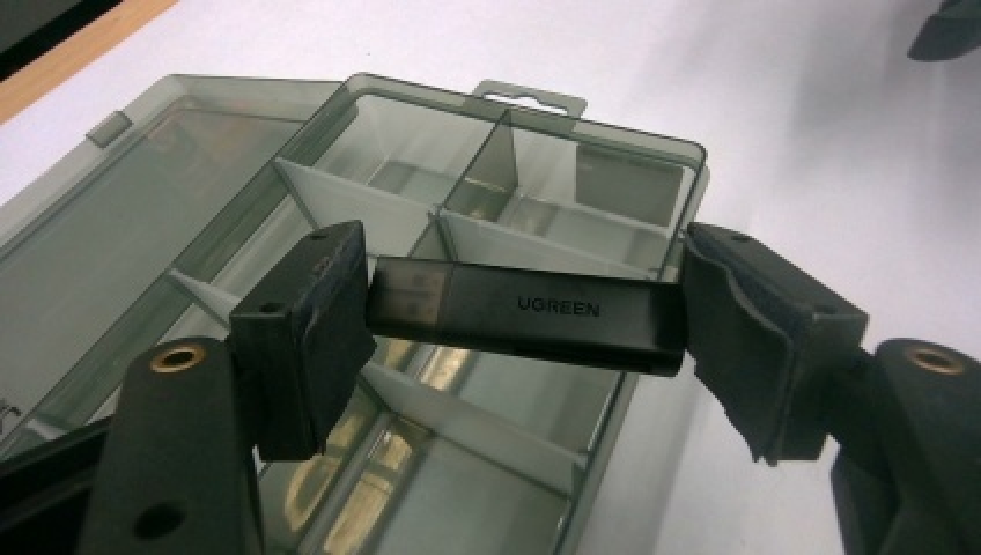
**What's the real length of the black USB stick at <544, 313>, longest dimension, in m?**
0.060 m

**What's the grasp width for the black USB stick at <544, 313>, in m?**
0.016 m

